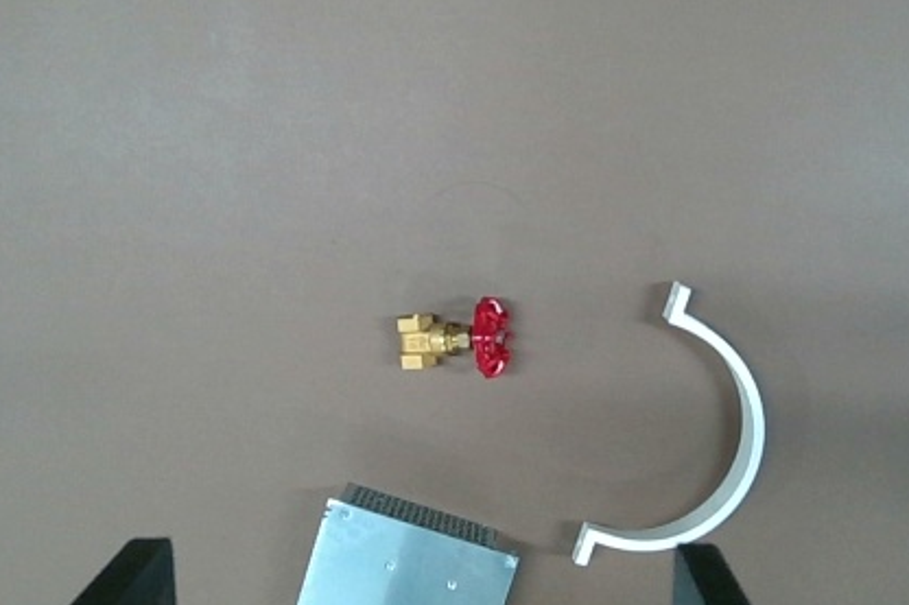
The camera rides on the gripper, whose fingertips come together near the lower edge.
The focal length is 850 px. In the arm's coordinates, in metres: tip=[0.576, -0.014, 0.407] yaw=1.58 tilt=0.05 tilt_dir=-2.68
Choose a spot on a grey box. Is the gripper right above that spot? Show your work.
Grey box: pixel (409, 582)
Going straight down, the gripper lands at: (475, 345)
Gap right in the image ≈ -0.047 m
Gap up in the image ≈ -0.157 m
Image right, in the arm's axes = (cos(yaw), sin(yaw)) = (cos(1.58), sin(1.58)) = (-0.009, 1.000)
Image up, in the arm's axes = (-sin(yaw), cos(yaw)) = (-1.000, -0.009)
Move = gap right × image right + gap up × image up = -0.047 × (-0.009, 1.000) + (-0.157) × (-1.000, -0.009) = (0.157, -0.046) m
Target = tip + move = (0.576, -0.014) + (0.157, -0.046) = (0.733, -0.060) m
Length of the move = √(0.157² + (-0.046)²) = 0.164 m
Lined up (within 0.02 m)? 0.164 ≥ 0.02, so no
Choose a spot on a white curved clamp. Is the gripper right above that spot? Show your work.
White curved clamp: pixel (728, 494)
Going straight down, the gripper lands at: (475, 345)
Gap right in the image ≈ 0.163 m
Gap up in the image ≈ -0.106 m
Image right, in the arm's axes = (cos(yaw), sin(yaw)) = (cos(1.58), sin(1.58)) = (-0.009, 1.000)
Image up, in the arm's axes = (-sin(yaw), cos(yaw)) = (-1.000, -0.009)
Move = gap right × image right + gap up × image up = 0.163 × (-0.009, 1.000) + (-0.106) × (-1.000, -0.009) = (0.105, 0.164) m
Target = tip + move = (0.576, -0.014) + (0.105, 0.164) = (0.681, 0.150) m
Length of the move = √(0.105² + 0.164²) = 0.195 m
Lined up (within 0.02 m)? 0.195 ≥ 0.02, so no
